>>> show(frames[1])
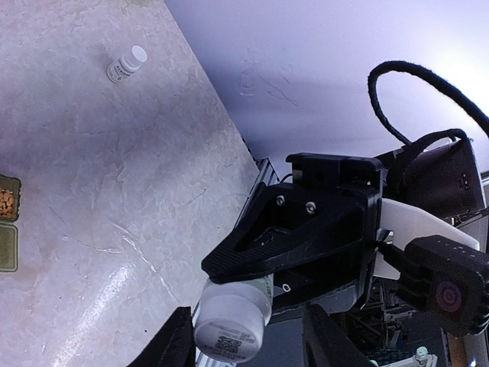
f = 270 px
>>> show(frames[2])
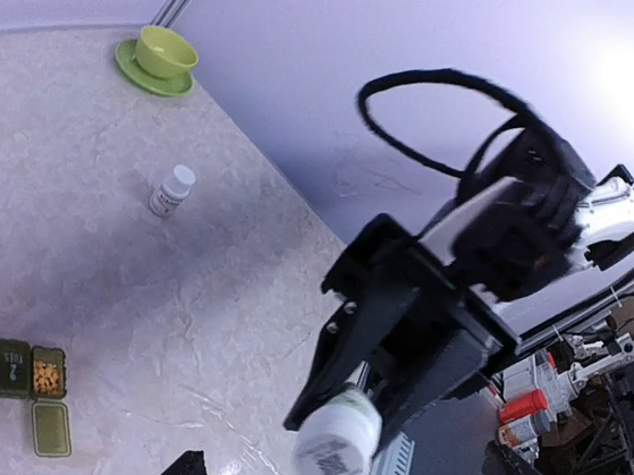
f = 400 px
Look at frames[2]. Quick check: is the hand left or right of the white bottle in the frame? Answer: right
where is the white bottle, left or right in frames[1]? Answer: left
